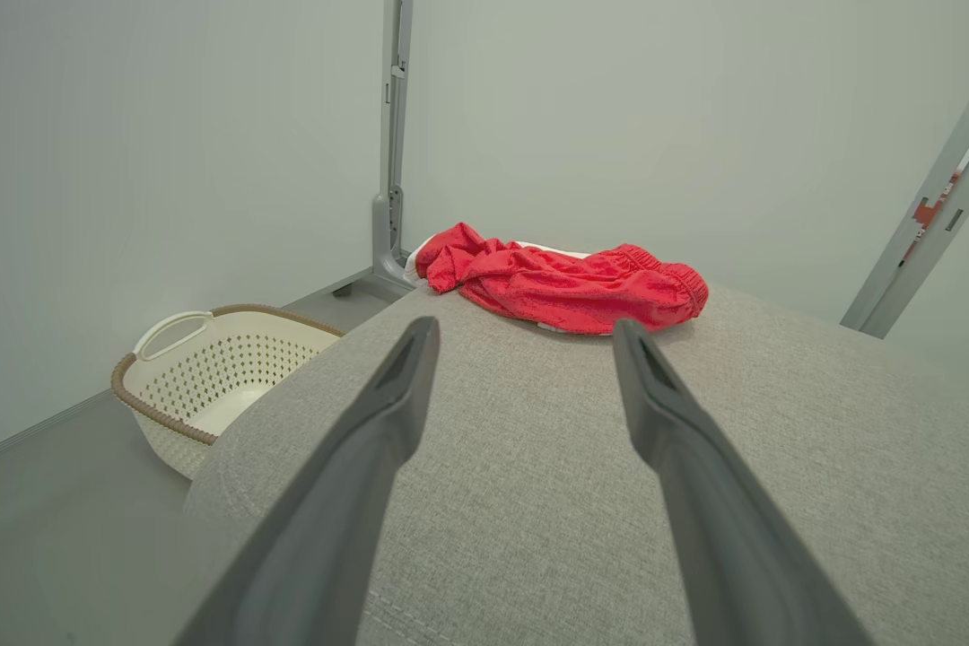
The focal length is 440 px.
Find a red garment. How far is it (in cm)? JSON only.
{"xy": [530, 283], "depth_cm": 36.4}
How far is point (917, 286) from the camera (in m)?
0.696
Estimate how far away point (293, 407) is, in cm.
27.8
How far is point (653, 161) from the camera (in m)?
0.797
